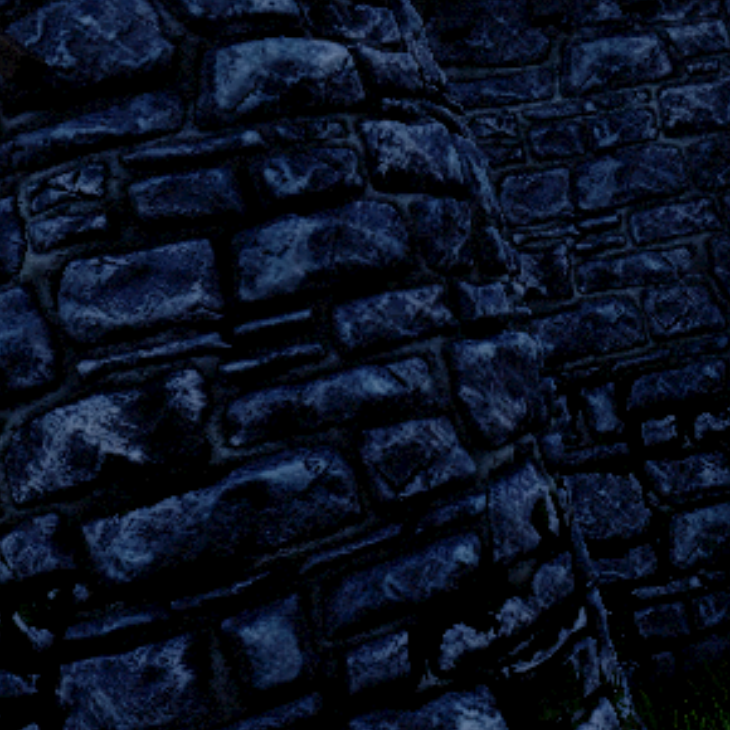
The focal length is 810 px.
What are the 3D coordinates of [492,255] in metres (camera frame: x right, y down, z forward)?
(0.80, -0.69, 5.01)

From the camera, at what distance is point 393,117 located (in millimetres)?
4920

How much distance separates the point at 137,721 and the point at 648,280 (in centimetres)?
652

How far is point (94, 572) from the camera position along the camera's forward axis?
13.0 ft

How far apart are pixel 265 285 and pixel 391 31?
2.09 metres

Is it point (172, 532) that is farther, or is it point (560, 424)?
point (560, 424)

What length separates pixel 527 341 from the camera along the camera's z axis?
505 centimetres

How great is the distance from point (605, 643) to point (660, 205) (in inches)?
201

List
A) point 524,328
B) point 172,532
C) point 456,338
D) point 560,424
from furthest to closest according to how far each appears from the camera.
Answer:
point 560,424 → point 524,328 → point 456,338 → point 172,532

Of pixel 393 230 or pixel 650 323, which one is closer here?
pixel 393 230

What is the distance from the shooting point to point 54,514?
13.2 ft

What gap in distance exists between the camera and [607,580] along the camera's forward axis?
808 centimetres

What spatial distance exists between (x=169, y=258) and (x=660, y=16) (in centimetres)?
684

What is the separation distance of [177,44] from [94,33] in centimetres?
44

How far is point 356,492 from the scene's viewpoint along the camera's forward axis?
4.20m

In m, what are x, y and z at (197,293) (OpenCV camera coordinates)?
(-0.84, -0.37, 4.08)

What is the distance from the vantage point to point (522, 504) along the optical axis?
463 cm

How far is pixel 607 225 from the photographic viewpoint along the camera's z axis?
27.2 ft

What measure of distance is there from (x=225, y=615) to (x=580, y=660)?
2135mm

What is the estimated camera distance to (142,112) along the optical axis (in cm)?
427

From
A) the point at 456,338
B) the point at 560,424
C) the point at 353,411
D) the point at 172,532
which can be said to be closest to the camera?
the point at 172,532

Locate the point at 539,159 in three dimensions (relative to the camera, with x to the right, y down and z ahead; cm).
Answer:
(182, -214, 829)

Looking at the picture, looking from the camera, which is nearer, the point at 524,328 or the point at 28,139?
the point at 28,139
